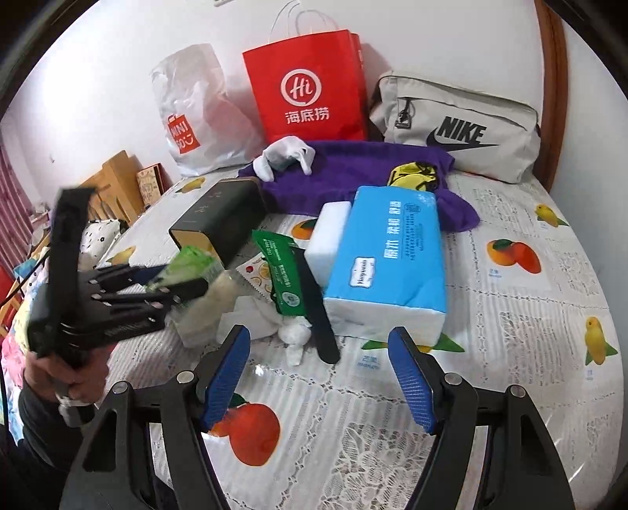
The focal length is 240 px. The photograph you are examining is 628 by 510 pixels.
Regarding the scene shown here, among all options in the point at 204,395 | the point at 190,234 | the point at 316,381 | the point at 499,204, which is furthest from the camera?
the point at 499,204

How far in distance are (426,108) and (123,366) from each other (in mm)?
604

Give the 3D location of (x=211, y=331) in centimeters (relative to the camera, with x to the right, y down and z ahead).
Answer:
(-10.6, 6.3, 21.4)

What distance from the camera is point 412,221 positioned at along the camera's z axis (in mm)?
200

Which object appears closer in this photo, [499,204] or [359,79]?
[499,204]

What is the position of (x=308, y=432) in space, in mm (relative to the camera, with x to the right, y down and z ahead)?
(-8, 122, 149)

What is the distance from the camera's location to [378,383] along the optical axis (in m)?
0.17

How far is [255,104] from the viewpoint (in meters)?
0.52

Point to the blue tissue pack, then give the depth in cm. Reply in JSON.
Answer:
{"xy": [389, 263], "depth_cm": 17.2}

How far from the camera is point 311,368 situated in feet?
0.61

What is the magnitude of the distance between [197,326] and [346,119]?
0.46m

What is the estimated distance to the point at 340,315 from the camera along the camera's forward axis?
0.18m

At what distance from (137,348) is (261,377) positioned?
168 mm

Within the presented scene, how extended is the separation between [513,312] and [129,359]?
0.42 m

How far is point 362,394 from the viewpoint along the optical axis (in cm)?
16.3

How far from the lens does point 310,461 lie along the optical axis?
0.13 m

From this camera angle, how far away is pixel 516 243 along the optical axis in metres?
0.24

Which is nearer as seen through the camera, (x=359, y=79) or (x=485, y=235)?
(x=485, y=235)
